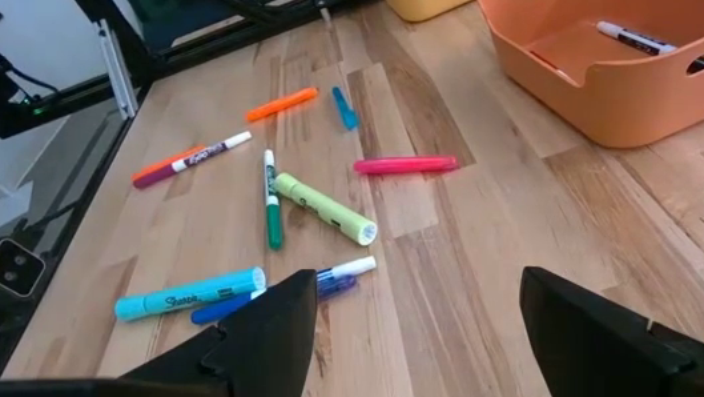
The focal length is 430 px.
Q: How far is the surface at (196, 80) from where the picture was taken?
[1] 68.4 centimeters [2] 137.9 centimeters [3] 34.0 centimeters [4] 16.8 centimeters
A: [1] 68.4 centimeters
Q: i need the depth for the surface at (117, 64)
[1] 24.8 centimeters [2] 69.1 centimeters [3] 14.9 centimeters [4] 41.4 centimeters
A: [2] 69.1 centimeters
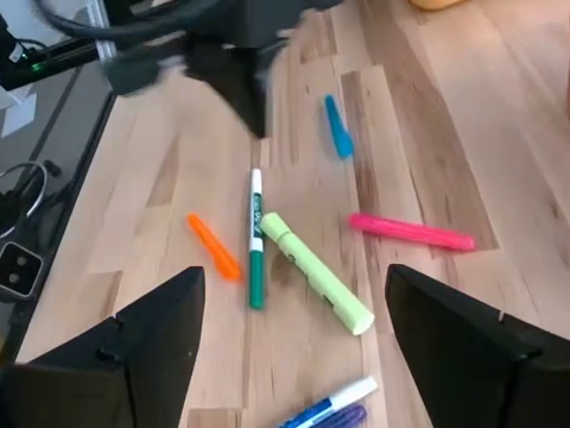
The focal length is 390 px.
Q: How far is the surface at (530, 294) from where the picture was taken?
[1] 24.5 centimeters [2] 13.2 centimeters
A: [1] 24.5 centimeters
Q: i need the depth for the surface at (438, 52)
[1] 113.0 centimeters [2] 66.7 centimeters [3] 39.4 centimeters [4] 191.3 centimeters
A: [3] 39.4 centimeters
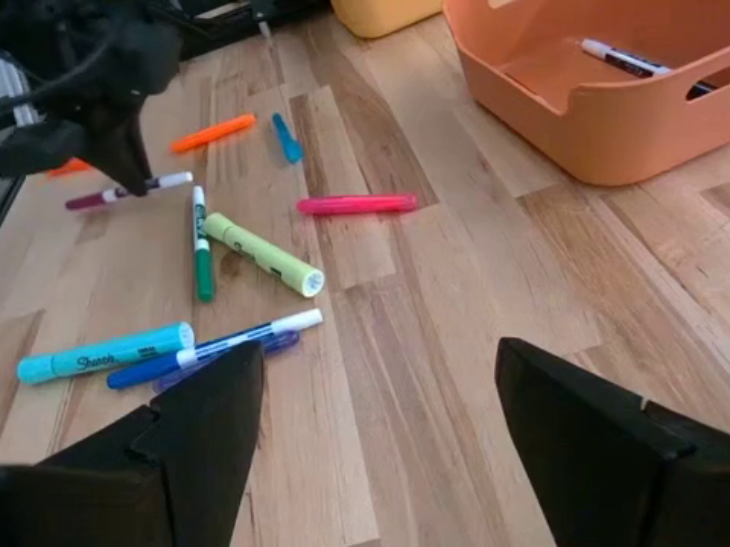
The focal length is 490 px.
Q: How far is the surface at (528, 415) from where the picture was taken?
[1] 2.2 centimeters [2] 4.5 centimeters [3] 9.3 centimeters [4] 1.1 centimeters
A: [3] 9.3 centimeters
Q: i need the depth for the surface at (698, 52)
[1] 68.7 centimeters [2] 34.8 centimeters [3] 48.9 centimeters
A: [2] 34.8 centimeters
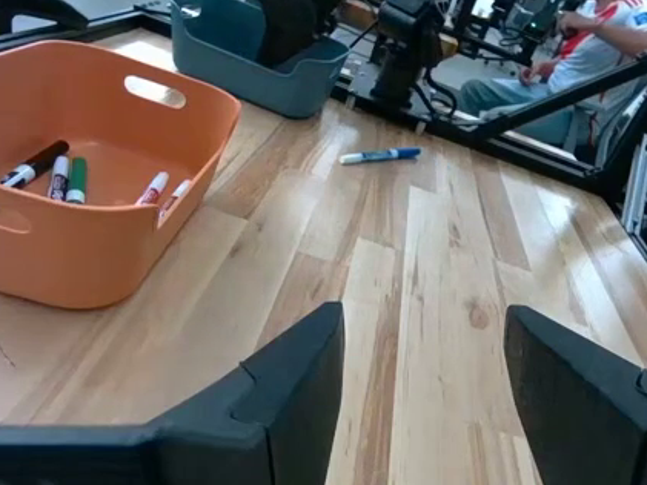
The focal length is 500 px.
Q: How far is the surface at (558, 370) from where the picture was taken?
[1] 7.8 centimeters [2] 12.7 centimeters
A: [1] 7.8 centimeters
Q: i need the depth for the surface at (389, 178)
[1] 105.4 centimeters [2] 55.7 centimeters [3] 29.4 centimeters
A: [2] 55.7 centimeters
